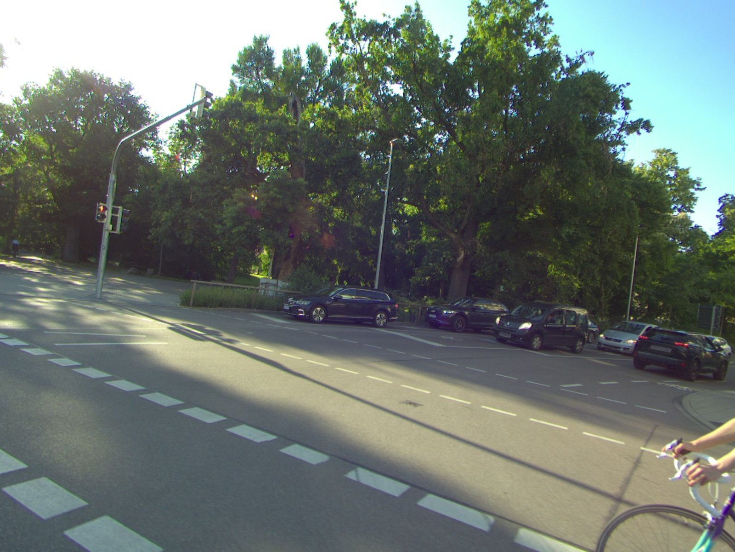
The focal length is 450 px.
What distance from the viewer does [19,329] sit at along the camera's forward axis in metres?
7.98

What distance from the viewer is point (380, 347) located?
1197 cm

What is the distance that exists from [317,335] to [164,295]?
38.3ft

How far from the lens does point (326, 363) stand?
864 centimetres

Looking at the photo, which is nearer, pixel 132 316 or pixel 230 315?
pixel 132 316

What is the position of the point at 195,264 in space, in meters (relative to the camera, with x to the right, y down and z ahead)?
(-19.50, -1.21, 51.27)

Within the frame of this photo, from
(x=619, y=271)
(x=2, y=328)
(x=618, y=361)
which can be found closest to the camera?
(x=2, y=328)

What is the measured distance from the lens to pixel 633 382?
1246 cm

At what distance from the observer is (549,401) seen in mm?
8062

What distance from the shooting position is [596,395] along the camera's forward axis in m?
9.51

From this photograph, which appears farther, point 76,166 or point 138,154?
point 138,154

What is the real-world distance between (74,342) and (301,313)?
902 centimetres

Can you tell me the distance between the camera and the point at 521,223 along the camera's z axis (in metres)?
25.5

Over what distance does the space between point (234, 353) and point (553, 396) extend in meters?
6.07

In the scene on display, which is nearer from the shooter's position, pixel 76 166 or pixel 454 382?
pixel 454 382

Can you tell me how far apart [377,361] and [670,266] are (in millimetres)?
46740

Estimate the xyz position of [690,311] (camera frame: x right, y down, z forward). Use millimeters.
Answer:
(26051, 2763, 36830)

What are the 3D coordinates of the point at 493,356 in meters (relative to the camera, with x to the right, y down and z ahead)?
(3.74, 2.31, 13.48)

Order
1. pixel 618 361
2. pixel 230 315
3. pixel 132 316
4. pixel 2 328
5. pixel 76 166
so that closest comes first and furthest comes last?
pixel 2 328 → pixel 132 316 → pixel 230 315 → pixel 618 361 → pixel 76 166

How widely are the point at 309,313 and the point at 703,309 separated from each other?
130 feet

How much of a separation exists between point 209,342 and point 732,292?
4854 centimetres

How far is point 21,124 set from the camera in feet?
132

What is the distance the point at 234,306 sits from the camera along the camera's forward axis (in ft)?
56.8
